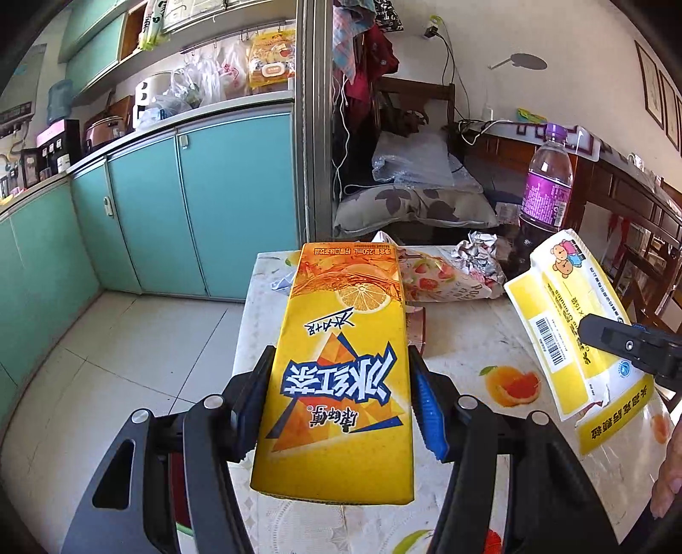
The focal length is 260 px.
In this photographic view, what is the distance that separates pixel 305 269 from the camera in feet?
0.449

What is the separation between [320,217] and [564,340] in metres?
0.490

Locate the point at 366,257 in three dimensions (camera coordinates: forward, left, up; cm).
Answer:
(14.1, -1.4, 1.6)

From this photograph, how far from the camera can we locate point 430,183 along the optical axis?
0.682 m

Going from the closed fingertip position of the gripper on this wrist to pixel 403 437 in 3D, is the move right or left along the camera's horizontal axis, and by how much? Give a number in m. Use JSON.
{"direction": "right", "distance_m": 0.020}

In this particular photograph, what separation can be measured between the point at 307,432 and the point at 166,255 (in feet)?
3.571

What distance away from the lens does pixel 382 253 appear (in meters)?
0.143

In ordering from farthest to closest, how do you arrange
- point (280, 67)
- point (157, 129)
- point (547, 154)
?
1. point (280, 67)
2. point (157, 129)
3. point (547, 154)

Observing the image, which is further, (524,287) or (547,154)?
(547,154)

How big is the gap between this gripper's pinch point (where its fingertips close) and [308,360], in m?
0.036

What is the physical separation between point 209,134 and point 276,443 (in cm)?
86.1

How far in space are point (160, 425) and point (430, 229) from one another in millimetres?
787

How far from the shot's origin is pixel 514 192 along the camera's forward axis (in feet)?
3.493

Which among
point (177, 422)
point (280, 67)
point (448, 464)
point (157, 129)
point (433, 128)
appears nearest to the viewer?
point (177, 422)

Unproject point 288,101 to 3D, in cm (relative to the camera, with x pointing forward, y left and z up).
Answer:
(58.2, 14.6, 51.4)

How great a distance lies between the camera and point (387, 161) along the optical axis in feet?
2.314

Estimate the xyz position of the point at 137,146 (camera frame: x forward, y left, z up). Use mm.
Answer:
(633, 747, 513)

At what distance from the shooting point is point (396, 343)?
101mm

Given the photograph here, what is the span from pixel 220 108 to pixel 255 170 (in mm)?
231

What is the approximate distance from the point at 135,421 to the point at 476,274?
0.351 metres

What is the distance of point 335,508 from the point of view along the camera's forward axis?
0.124 m

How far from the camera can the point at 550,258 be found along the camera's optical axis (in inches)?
5.40

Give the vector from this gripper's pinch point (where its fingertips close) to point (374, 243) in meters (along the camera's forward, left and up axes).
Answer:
(0.019, -0.019, 0.060)

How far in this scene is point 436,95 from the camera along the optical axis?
0.891m

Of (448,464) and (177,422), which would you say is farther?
(448,464)

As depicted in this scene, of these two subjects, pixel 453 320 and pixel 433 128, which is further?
pixel 433 128

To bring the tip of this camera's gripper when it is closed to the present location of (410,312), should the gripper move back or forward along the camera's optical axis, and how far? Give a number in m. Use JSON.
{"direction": "forward", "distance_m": 0.128}
